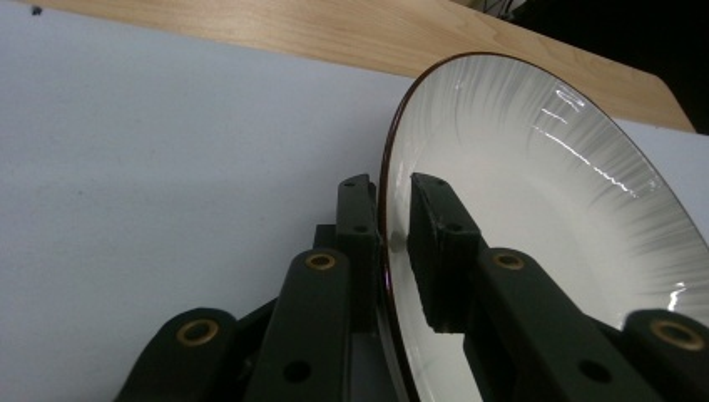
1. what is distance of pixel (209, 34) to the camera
0.148 m
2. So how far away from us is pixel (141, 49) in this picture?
0.109 m
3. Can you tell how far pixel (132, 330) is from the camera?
0.080 m
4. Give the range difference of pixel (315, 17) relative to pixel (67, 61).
0.087 m
